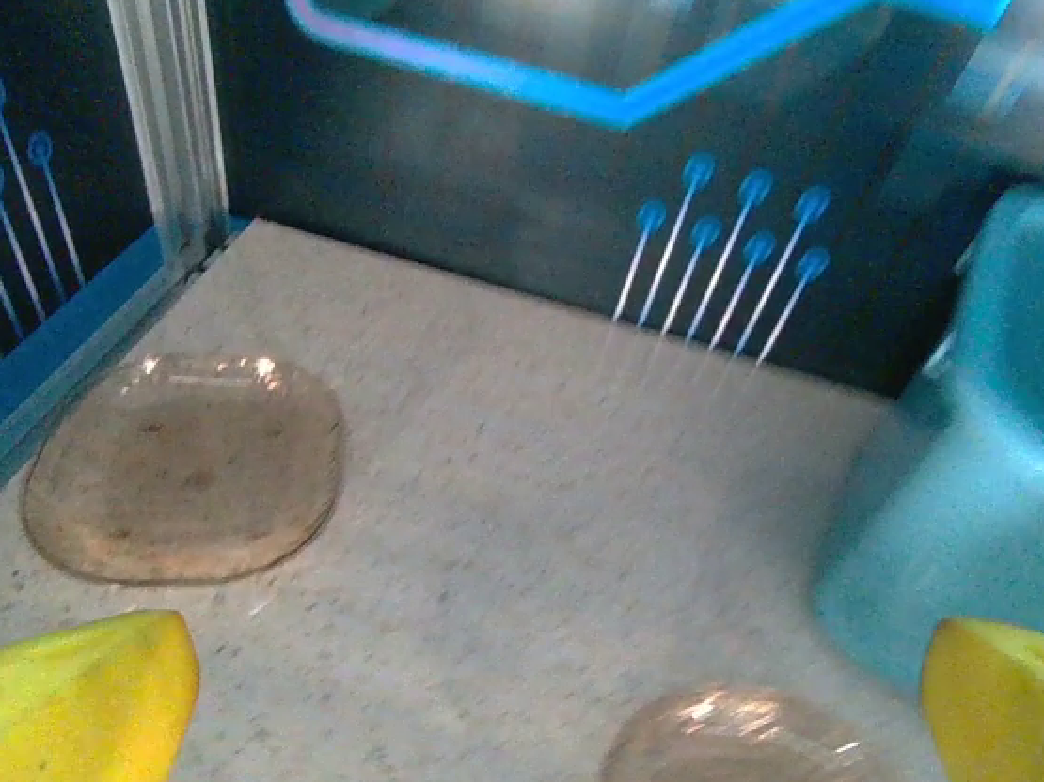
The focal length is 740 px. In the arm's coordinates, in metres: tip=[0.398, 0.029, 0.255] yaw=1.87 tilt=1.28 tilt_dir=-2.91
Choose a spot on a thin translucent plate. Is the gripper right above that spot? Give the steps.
Thin translucent plate: at (192, 469)
Where the gripper would land: below the image
Offset right in the image ≈ -0.138 m
Offset up in the image ≈ 0.198 m
Image right, in the arm's axes = (cos(yaw), sin(yaw)) = (cos(1.87), sin(1.87)) = (-0.295, 0.956)
Image up, in the arm's axes = (-sin(yaw), cos(yaw)) = (-0.956, -0.295)
Move = offset right * image right + offset up * image up = -0.138 * (-0.295, 0.956) + 0.198 * (-0.956, -0.295) = (-0.149, -0.190) m
New position = tip + move = (0.398, 0.029) + (-0.149, -0.190) = (0.249, -0.161) m
Distance to move = sqrt((-0.149)^2 + (-0.190)^2) = 0.241 m
Lined up (within 0.02 m)? 0.241 >= 0.02, so no
